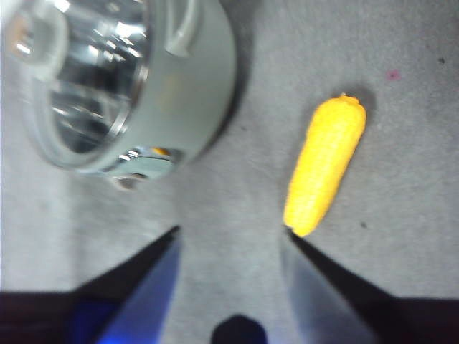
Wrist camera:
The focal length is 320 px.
As seen in the frame, on which horizontal side of the fingertips is the corn at <337, 125>? Answer: right
Does the corn at <337, 125> appear to the left or to the right of the lid at <96, 87> in the frame? Answer: right
Which vertical image direction gets the gripper out of the way of the lid at <96, 87>? Answer: down
